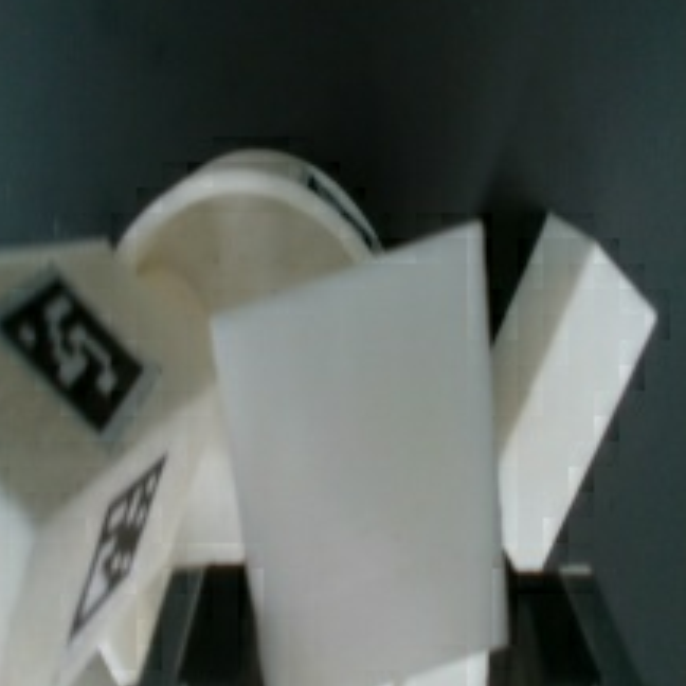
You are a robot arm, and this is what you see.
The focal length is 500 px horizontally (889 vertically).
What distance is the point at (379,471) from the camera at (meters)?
It's about 0.076 m away.

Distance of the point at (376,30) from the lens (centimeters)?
About 14.4 cm from the camera.

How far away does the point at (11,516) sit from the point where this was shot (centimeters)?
7.0 cm or so.

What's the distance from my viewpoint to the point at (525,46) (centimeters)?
Roughly 14.4 cm from the viewpoint.

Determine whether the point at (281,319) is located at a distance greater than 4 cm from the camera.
yes

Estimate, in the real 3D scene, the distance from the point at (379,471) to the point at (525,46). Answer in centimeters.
Straight line: 10.2 cm.

